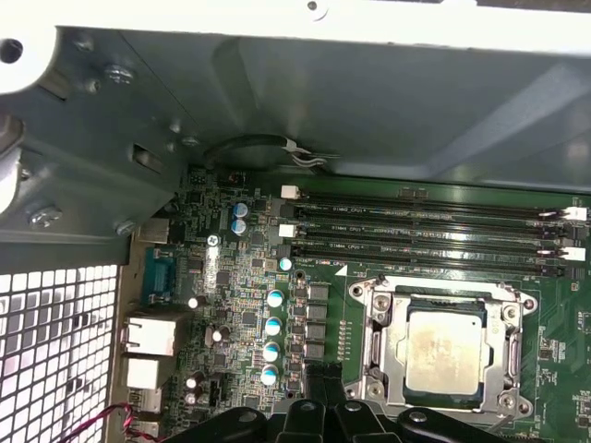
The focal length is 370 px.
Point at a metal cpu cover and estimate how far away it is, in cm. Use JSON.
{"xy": [446, 351], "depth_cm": 19.2}
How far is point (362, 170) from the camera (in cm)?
19.8
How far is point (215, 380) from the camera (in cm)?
19.3
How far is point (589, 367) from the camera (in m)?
0.197
